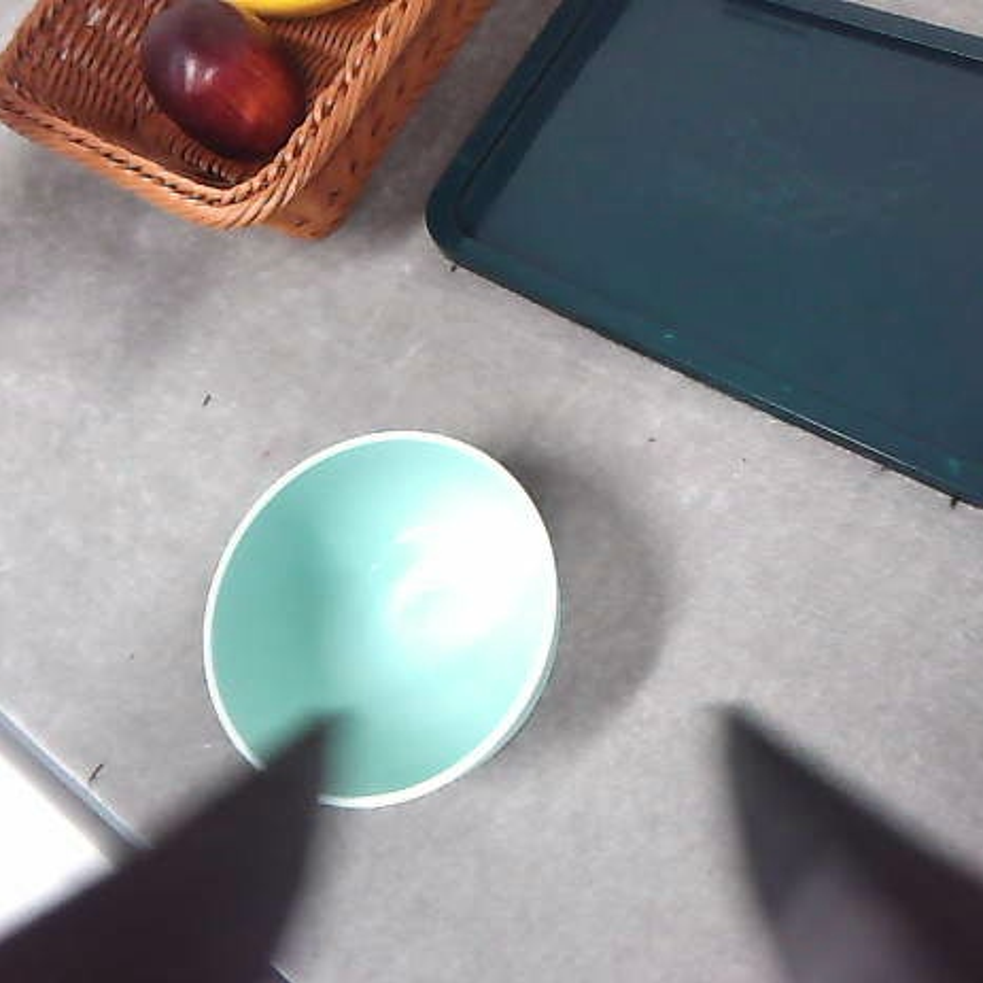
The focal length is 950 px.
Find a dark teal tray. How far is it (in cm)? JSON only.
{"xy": [892, 228], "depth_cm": 34.7}
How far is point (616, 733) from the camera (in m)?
0.322
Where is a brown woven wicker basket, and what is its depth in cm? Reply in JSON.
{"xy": [66, 90], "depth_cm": 45.2}
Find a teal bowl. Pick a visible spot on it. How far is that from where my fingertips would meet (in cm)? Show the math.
Where the fingertips would meet: at (531, 736), depth ≈ 12.3 cm
Teal bowl: at (383, 599), depth ≈ 36.3 cm
Forward = object depth − fingertip depth = 36.3 − 12.3 = 24.0 cm
Right of the fingertips ≈ -5.5 cm
Down from the fingertips ≈ 0.6 cm
Distance = √(forward² + right² + down²) = √(24.0² + (-5.5)² + 0.6²) = 24.6 cm
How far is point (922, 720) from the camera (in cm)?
29.5
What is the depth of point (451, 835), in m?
0.328
